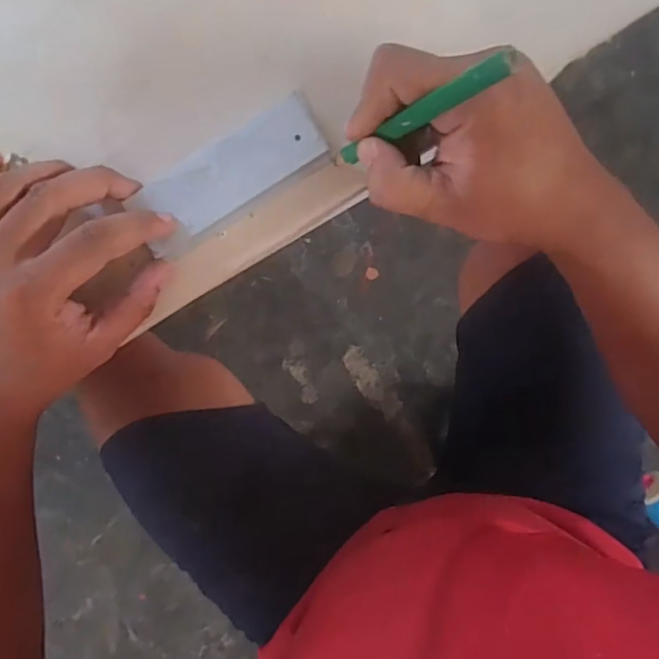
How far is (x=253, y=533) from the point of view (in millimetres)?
566

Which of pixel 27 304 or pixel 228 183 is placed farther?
pixel 228 183

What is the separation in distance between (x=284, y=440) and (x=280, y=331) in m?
0.324

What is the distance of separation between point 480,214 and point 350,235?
24.38 inches

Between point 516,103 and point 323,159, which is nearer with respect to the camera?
point 516,103

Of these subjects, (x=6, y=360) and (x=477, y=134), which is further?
(x=6, y=360)

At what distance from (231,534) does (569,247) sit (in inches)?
17.12

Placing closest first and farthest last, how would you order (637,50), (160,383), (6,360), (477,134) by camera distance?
(477,134) < (6,360) < (160,383) < (637,50)

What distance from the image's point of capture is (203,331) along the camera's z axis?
90.3cm

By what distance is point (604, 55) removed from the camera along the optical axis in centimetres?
85.4

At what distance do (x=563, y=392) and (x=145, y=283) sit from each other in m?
0.409

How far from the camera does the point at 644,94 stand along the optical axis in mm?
865

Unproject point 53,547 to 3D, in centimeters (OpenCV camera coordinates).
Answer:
(-48.6, 38.5, 97.8)

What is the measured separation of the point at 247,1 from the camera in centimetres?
32.9

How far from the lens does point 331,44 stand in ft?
1.077

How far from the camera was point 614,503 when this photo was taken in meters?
0.525

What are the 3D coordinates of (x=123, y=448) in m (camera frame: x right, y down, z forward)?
(-0.206, 0.120, 0.555)

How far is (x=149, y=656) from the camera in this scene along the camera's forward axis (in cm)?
96.5

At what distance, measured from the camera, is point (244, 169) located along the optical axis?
319mm

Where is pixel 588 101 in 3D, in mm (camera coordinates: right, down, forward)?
(410, -360, 876)

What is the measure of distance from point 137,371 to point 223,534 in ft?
0.615

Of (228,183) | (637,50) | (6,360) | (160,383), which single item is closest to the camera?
(6,360)

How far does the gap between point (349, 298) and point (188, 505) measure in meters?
0.442
